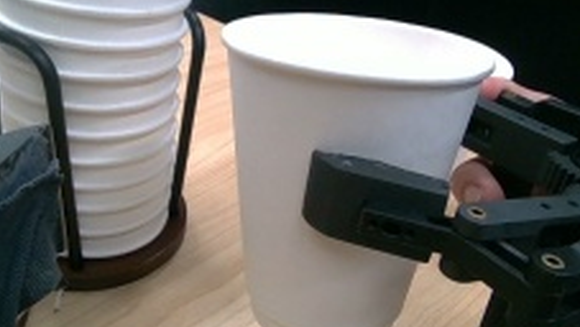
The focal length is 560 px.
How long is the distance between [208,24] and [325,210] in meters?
0.522

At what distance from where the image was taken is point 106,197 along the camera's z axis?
0.263 m

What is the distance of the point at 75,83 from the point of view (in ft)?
0.744

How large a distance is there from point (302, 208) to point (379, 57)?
0.237 ft

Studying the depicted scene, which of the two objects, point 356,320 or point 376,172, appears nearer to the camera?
point 376,172

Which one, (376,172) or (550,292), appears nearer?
(550,292)

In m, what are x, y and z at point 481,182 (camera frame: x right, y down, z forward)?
(0.075, 0.007, 0.221)

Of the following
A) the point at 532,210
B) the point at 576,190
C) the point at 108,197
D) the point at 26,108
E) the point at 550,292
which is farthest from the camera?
the point at 108,197

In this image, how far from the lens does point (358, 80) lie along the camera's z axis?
14.7 centimetres

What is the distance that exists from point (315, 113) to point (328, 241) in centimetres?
4.5

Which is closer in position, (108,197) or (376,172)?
(376,172)

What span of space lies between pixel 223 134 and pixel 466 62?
27.1 centimetres

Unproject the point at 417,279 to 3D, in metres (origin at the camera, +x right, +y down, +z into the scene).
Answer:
(0.073, 0.067, 0.326)

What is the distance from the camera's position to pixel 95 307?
0.890 feet

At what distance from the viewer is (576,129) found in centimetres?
21.6

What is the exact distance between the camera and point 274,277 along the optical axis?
0.642ft

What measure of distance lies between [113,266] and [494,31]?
3.250 ft

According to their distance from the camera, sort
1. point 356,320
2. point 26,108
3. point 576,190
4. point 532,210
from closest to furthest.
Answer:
point 532,210, point 576,190, point 356,320, point 26,108

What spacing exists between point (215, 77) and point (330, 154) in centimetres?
37.4

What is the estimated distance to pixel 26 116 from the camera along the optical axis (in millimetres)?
238

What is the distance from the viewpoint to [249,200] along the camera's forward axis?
19.0cm

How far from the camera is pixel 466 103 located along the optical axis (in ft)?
0.538

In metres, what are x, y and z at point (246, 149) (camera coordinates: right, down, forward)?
(-0.014, -0.005, 0.180)
